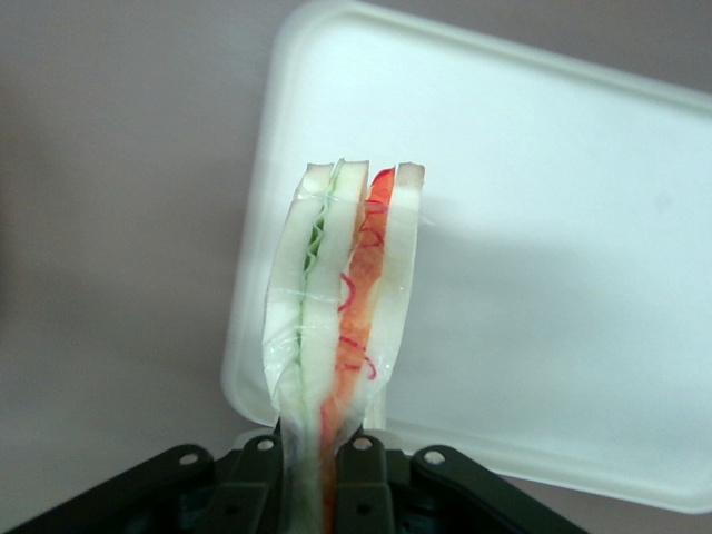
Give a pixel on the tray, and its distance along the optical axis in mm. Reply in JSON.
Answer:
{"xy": [533, 245], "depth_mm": 271}

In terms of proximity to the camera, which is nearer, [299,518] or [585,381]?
[299,518]

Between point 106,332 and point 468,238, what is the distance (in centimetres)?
25.2

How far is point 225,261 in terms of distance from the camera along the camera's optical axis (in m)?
0.279

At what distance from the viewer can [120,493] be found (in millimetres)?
97

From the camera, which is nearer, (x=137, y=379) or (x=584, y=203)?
(x=584, y=203)

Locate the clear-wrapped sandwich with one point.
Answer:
(344, 290)

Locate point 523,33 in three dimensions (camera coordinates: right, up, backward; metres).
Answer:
(0.091, 0.133, -0.238)

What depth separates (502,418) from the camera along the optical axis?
307mm

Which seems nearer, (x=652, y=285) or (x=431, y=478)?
(x=431, y=478)

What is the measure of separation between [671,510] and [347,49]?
1.316 ft

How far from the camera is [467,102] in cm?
24.7

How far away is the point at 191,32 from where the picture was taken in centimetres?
24.1

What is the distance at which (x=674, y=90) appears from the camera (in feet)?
0.802

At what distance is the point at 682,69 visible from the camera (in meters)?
0.242

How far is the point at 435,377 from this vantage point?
0.299 metres

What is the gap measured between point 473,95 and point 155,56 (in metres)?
0.183

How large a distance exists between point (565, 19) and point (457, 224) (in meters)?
0.125

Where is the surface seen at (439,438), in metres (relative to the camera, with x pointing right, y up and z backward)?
(0.059, -0.121, -0.313)
